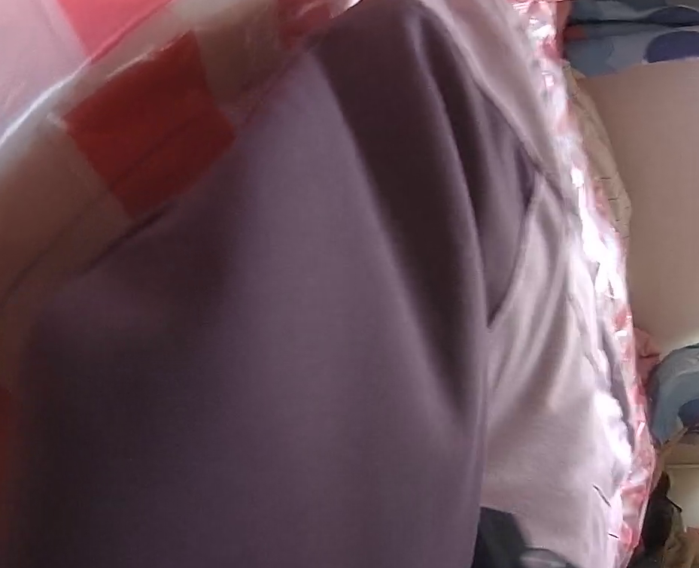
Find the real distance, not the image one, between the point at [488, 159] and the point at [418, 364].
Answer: 3in
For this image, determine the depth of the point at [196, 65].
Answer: 5in
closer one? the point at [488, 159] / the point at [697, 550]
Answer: The point at [488, 159]
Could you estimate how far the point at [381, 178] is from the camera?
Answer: 4in
